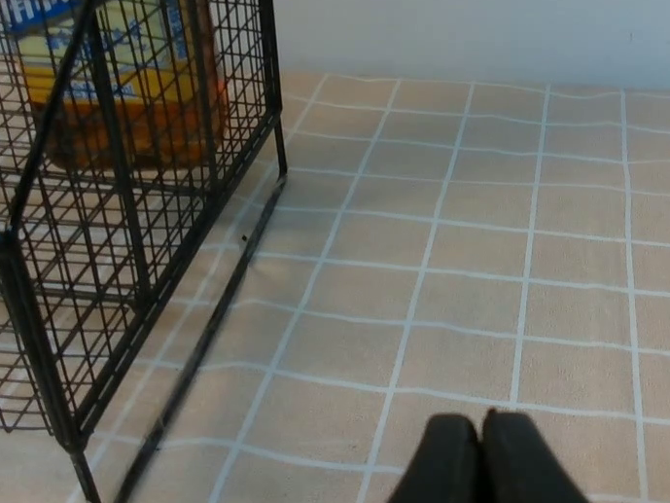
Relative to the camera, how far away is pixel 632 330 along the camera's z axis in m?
0.476

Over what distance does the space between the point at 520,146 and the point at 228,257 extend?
24.5 cm

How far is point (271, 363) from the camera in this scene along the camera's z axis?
0.474m

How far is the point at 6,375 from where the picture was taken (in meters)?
0.480

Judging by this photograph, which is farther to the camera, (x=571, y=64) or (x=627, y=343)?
(x=571, y=64)

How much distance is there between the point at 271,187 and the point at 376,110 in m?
0.144

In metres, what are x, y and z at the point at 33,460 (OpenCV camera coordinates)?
(-0.139, 0.097, 0.435)

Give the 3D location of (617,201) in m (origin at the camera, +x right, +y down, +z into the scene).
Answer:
(0.194, -0.034, 0.588)

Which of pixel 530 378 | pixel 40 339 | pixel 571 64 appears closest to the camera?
pixel 40 339

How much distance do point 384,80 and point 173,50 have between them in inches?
11.79

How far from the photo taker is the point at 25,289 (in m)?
0.313

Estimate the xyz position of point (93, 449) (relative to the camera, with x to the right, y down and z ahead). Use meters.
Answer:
(-0.110, 0.092, 0.427)

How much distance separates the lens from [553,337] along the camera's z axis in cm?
47.5

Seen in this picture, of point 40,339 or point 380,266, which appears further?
point 380,266

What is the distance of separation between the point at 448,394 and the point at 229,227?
210 mm

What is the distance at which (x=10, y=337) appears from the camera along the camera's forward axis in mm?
526

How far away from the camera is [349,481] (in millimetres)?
401

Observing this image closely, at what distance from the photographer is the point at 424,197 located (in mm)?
607

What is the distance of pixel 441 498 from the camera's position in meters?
0.090

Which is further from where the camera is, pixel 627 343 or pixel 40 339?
pixel 627 343

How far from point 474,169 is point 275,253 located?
16.7 centimetres

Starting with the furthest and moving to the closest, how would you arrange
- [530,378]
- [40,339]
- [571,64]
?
[571,64], [530,378], [40,339]

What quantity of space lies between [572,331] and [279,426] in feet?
0.552
